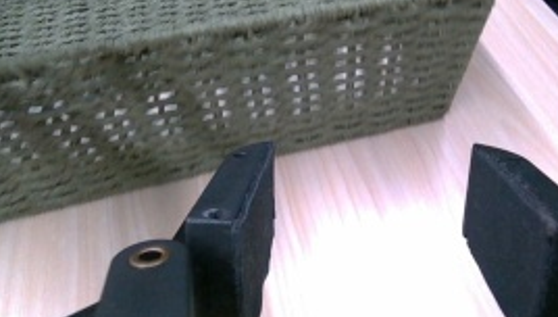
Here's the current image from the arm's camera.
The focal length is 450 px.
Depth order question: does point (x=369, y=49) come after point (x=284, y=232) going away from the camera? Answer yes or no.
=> No.
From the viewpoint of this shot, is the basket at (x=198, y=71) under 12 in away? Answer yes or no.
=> Yes.
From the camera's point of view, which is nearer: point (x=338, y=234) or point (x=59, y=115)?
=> point (x=59, y=115)
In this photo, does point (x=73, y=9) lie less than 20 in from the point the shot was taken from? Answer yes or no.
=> Yes.
